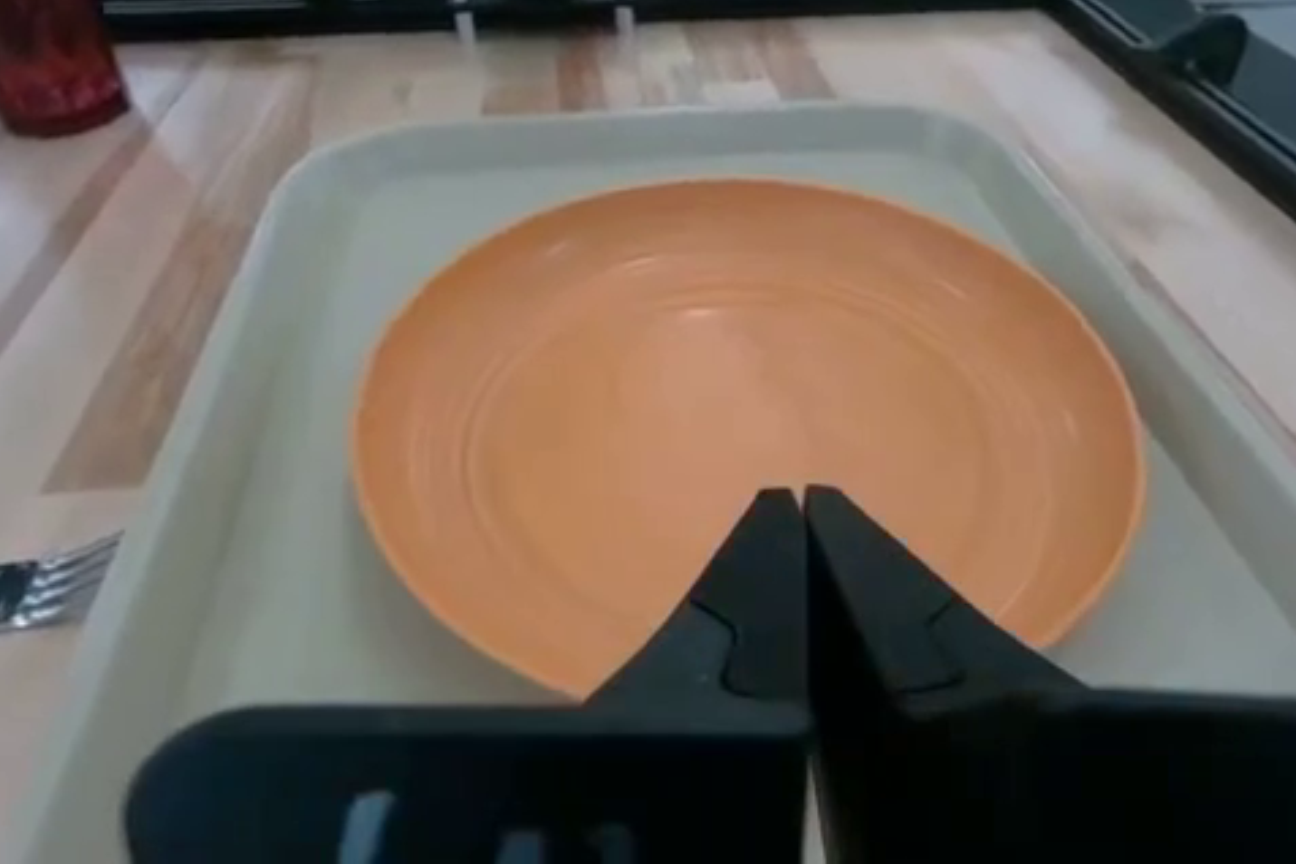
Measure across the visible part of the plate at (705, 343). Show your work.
True size ≈ 24.4 cm
Edges: (355, 470), (1122, 384)
Size in the image = √((1122 - 355)² + (470 - 384)²) = 772 px
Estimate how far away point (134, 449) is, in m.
0.315
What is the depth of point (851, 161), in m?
0.472
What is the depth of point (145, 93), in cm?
53.2
